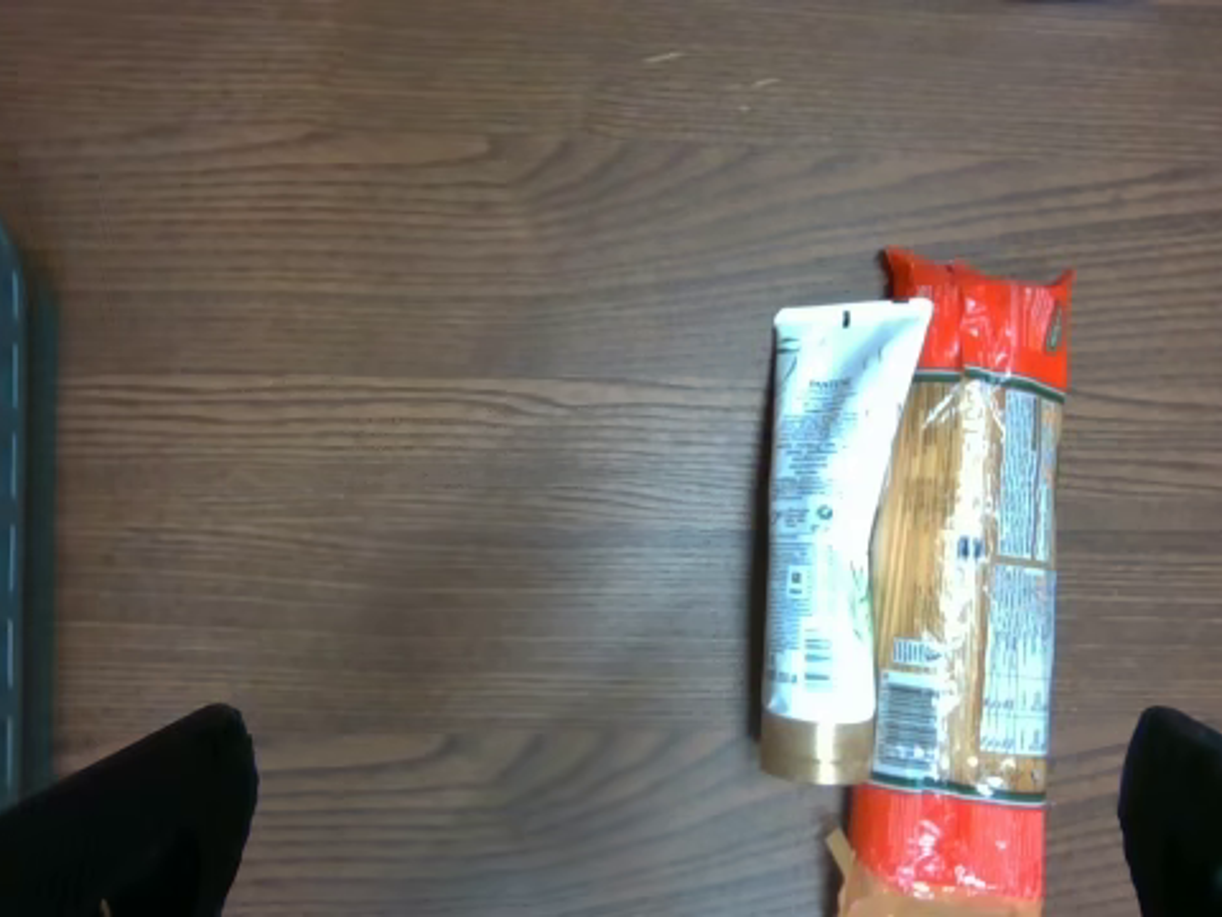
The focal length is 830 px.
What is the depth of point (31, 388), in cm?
36.2
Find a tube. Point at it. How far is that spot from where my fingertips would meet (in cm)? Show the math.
Where the fingertips would meet: pixel (667, 754), depth ≈ 9.5 cm
Tube: pixel (849, 345), depth ≈ 37.3 cm
Ahead = object depth - fingertip depth = 37.3 - 9.5 = 27.8 cm
Right of the fingertips ≈ 7.9 cm
Down from the fingertips ≈ -8.6 cm
Distance = sqrt(ahead^2 + right^2 + down^2) = sqrt(27.8^2 + 7.9^2 + (-8.6)^2) = 30.2 cm
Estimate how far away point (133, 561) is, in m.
0.366
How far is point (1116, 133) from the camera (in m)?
0.435
